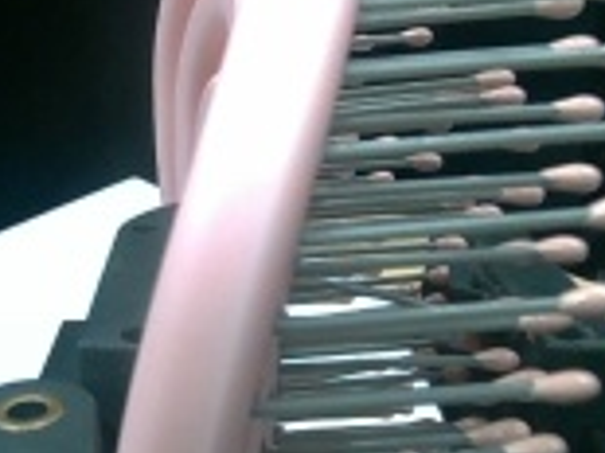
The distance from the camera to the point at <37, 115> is 121.8 centimetres.
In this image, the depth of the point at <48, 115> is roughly 123.2 centimetres.
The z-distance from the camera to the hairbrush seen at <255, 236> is 5.7 centimetres.
